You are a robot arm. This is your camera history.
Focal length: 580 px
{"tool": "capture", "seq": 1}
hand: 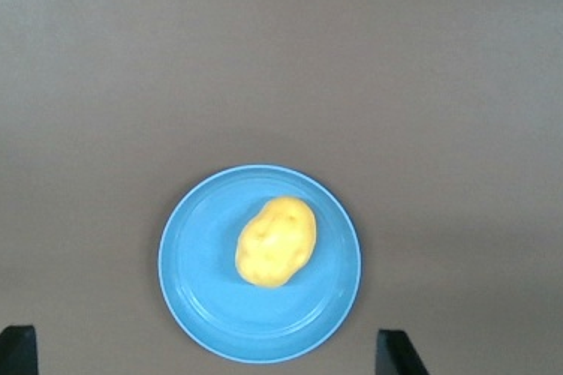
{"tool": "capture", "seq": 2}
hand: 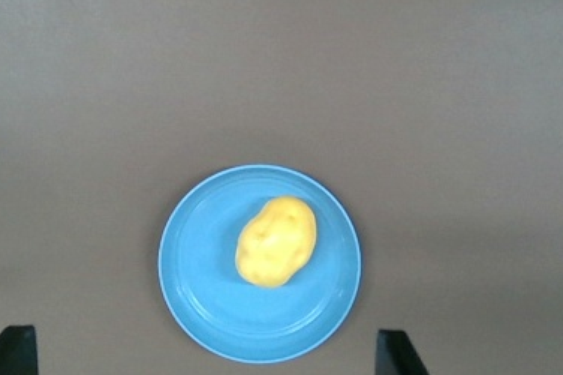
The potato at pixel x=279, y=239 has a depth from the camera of 542mm.
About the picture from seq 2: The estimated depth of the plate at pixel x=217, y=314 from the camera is 589mm.
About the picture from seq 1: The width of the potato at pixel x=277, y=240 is 65mm.
